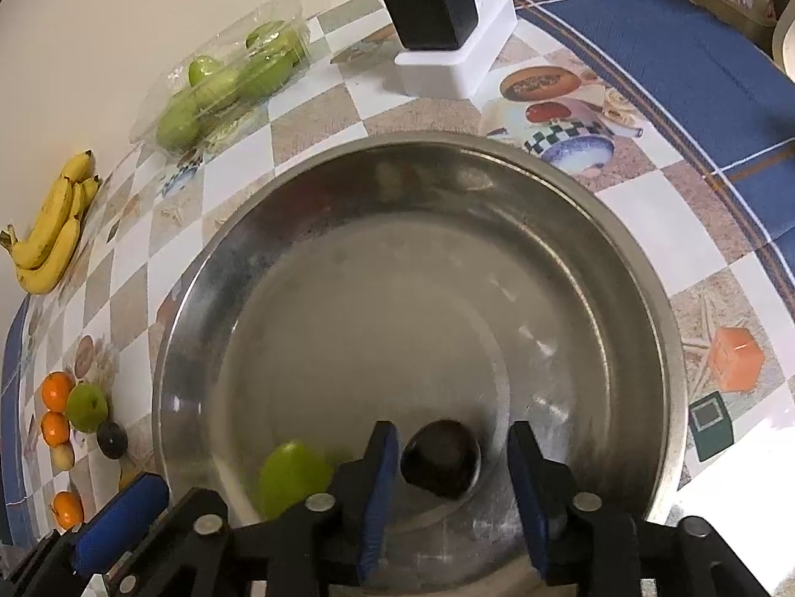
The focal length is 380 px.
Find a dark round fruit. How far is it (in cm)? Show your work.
Pixel: (442, 457)
Opposite edges: (409, 442), (477, 472)
Span in the image = √((477 − 409)² + (472 − 442)²) = 74 px
Physical span ≈ 2.6 cm
Depth = focal length × physical span / span in the image = 380 × 2.6 / 74 = 13.4 cm
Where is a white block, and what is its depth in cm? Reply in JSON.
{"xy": [428, 74], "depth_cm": 18.7}
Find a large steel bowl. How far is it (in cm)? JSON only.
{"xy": [412, 281], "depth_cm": 17.0}
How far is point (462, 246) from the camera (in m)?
0.167
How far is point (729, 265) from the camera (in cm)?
13.9
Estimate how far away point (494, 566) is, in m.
0.130
